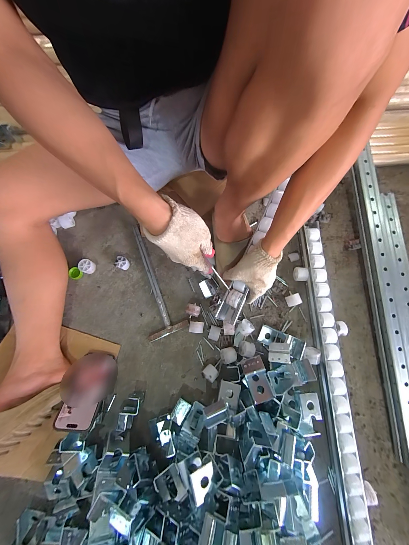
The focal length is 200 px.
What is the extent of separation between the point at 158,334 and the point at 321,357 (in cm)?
38.8

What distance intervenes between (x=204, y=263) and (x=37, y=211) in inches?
14.77

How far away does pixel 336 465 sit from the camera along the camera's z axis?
0.428 meters

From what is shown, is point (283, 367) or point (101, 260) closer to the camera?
point (283, 367)

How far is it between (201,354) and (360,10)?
1.749 ft

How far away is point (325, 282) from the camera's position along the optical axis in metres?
0.500

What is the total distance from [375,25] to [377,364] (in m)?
0.604

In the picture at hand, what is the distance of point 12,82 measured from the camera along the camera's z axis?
208 millimetres

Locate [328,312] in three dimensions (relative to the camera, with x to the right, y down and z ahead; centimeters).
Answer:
(29.2, 9.4, 47.9)

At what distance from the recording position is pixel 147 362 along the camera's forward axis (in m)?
0.494

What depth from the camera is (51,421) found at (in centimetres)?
45.5

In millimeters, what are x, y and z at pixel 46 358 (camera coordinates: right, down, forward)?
(-350, 191, 449)

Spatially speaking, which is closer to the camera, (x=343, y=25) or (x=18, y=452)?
(x=343, y=25)

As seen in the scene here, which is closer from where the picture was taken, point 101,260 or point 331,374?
point 331,374

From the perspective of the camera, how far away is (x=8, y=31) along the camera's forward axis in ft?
0.650

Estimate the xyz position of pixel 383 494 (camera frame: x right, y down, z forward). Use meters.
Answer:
(0.384, 0.475, 0.434)

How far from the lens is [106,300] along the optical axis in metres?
0.527

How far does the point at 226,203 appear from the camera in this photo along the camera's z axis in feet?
1.374

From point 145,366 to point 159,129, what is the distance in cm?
52.1

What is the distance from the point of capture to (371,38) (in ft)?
0.458

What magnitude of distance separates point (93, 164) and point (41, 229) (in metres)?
0.308
